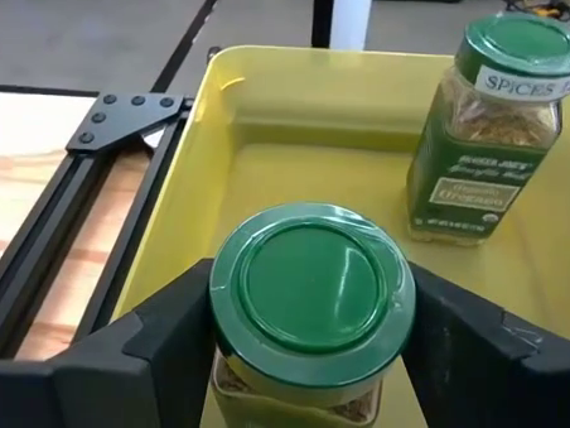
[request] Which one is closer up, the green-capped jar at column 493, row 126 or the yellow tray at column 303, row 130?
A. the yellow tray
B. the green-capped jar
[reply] B
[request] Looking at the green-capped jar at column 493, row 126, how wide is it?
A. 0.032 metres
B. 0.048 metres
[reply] B
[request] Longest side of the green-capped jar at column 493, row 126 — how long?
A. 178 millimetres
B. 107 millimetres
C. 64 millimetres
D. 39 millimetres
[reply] B
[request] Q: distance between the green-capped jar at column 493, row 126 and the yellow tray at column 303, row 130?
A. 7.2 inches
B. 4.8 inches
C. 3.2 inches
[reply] B
